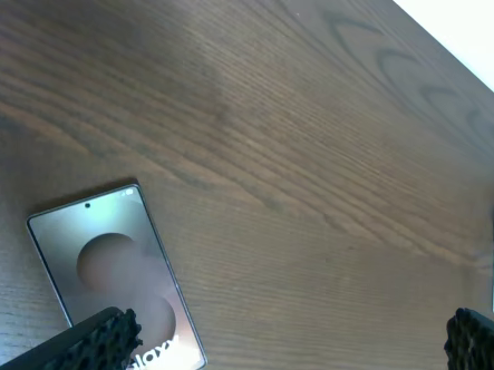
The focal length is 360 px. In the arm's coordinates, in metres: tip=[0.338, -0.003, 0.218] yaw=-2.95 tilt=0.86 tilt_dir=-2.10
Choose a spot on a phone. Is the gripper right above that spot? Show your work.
Phone: at (95, 235)
Spot straight below the gripper: (109, 279)
Error right in the picture ≈ -0.012 m
Error up in the picture ≈ 0.032 m
Picture right, in the arm's axes = (cos(yaw), sin(yaw)) = (cos(-2.95), sin(-2.95)) = (-0.982, -0.190)
Picture up, in the arm's axes = (-sin(yaw), cos(yaw)) = (0.190, -0.982)
Move = error right × picture right + error up × picture up = -0.012 × (-0.982, -0.190) + 0.032 × (0.190, -0.982) = (0.018, -0.029) m
New position = tip + move = (0.338, -0.003) + (0.018, -0.029) = (0.356, -0.032) m
Length of the move = √(0.018² + (-0.029)²) = 0.034 m
Lined up (within 0.02 m)? 0.034 ≥ 0.02, so no
